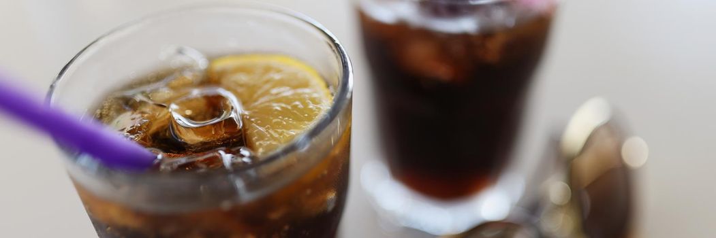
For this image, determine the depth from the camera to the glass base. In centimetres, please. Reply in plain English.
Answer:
The image puts the glass base at a depth of 41.1 centimetres.
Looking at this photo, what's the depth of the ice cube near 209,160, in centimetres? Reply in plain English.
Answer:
The z-distance from the camera to the ice cube near 209,160 is 26.3 centimetres.
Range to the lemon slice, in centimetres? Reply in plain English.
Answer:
The image puts the lemon slice at a depth of 28.9 centimetres.
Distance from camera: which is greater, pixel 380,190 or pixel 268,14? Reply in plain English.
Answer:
Comparing how far pixel 380,190 and pixel 268,14 are from the camera, the farther is pixel 380,190.
